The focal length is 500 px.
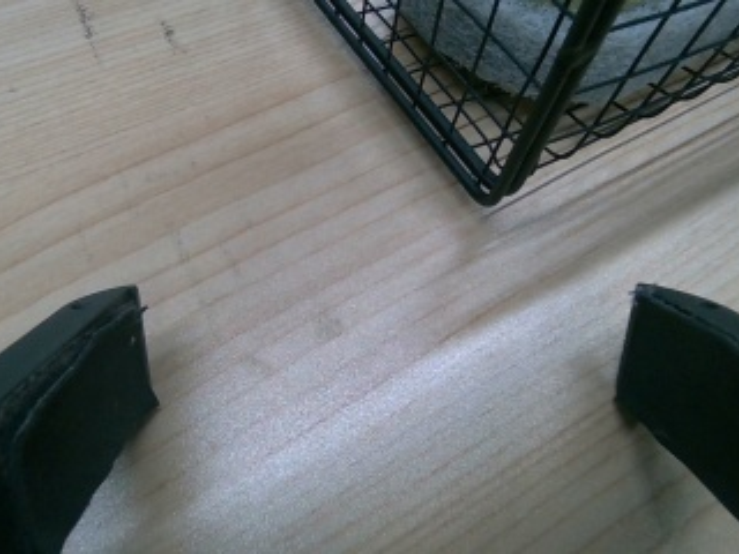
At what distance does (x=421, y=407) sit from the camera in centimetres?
10.0

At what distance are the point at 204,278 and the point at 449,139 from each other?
0.065 meters

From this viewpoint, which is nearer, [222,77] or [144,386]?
[144,386]

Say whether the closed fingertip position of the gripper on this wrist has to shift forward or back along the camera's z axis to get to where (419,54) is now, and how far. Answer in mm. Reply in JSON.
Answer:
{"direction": "forward", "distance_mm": 30}

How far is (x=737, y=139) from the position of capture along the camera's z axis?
5.36 inches

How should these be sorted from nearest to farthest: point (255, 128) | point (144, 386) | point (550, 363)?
point (144, 386)
point (550, 363)
point (255, 128)

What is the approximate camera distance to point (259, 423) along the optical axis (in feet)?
0.315

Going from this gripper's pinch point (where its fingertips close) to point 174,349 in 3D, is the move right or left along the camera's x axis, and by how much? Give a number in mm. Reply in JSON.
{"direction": "left", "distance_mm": 41}

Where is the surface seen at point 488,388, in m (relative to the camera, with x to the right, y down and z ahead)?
(0.024, 0.022, 0.102)

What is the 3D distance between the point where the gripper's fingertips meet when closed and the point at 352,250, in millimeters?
14

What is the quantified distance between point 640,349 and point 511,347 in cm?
2.5

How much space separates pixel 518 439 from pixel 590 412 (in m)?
0.016

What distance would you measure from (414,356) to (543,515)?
1.44 inches

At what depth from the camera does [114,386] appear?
0.235 feet

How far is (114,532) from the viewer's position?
86mm

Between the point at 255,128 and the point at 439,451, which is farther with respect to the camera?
the point at 255,128

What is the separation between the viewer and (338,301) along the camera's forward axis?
10.9cm

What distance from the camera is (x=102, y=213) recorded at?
11.5cm

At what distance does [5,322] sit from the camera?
0.333 ft

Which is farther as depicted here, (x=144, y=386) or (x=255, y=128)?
(x=255, y=128)

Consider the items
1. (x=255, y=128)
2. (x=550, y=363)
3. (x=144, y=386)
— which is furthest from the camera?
(x=255, y=128)

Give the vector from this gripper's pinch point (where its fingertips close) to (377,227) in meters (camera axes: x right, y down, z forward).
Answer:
(0.001, -0.019, 0.004)

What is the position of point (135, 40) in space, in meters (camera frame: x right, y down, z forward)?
(-0.069, -0.070, 0.142)

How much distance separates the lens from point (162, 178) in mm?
121

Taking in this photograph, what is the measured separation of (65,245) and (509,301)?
10.1 centimetres

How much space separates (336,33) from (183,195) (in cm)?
6.9

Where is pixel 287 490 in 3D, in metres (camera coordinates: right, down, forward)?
(-0.015, 0.039, 0.091)
